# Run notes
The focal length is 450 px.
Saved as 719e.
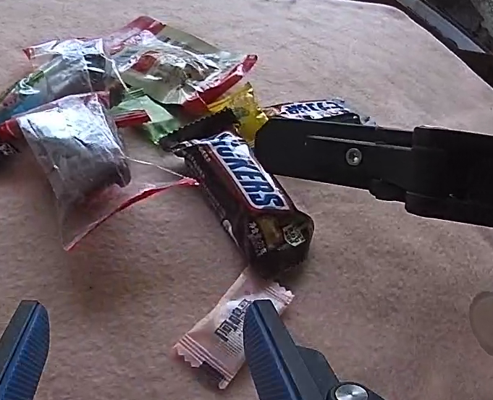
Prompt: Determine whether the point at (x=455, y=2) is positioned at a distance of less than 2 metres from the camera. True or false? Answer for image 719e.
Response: True.

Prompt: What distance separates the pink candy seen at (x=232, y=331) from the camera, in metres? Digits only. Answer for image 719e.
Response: 0.153

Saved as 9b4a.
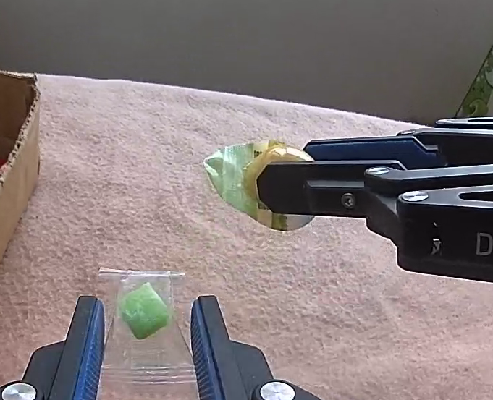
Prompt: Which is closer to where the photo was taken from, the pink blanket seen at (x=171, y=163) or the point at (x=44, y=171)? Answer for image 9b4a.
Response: point at (x=44, y=171)

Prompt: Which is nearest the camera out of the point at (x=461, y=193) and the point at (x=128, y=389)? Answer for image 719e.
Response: point at (x=461, y=193)

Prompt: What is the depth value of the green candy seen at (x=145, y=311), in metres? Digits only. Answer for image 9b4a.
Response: 0.115

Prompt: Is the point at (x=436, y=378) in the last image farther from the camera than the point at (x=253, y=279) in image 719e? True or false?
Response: True.

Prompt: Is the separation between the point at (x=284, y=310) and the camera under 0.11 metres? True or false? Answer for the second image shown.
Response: False.

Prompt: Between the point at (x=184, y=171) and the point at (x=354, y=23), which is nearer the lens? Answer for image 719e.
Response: point at (x=184, y=171)

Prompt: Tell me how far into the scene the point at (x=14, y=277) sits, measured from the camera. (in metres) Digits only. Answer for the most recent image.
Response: 0.193

